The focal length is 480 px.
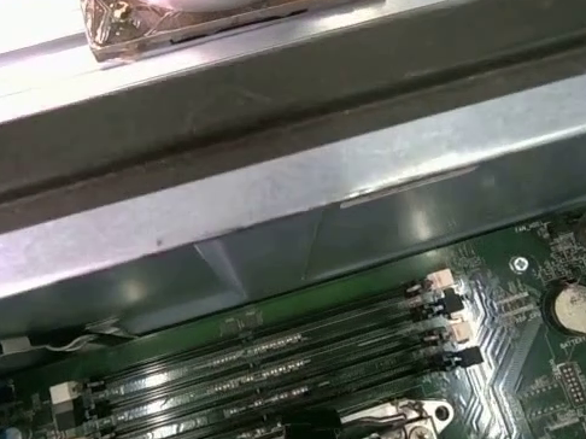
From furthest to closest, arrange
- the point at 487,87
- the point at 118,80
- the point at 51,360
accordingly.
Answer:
the point at 118,80 > the point at 51,360 > the point at 487,87

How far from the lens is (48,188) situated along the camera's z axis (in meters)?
0.051

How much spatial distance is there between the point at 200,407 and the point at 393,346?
81mm

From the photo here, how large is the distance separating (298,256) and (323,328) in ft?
0.225

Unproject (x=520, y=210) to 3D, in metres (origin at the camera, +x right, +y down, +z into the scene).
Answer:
(0.087, -0.003, 0.183)

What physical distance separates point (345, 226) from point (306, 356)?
0.299ft

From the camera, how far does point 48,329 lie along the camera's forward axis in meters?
0.153

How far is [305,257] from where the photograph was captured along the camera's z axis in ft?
0.462

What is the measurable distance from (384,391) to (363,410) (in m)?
0.011

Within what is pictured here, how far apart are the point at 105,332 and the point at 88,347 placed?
0.047ft

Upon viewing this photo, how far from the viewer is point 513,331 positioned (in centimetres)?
19.7

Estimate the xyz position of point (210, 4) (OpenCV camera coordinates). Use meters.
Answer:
(-0.042, -0.109, 0.247)

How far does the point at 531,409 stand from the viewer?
0.621ft

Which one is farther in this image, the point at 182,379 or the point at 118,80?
the point at 118,80

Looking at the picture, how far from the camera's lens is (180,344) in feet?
0.631

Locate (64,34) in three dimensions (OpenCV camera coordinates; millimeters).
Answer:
(-121, -98, 252)

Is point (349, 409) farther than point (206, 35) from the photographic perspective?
No

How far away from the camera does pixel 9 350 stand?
0.147 metres

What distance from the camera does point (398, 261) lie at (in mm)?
201

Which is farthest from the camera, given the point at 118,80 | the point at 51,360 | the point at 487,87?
the point at 118,80

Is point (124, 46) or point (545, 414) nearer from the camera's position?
point (545, 414)

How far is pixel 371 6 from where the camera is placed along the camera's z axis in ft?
0.833
